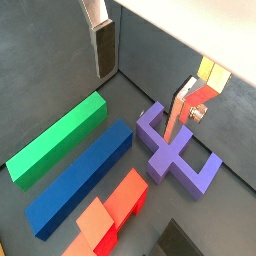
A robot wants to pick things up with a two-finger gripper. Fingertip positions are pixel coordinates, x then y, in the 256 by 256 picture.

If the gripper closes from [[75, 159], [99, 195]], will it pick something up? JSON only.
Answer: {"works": true}

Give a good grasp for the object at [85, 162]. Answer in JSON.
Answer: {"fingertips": [[81, 151], [108, 188]]}

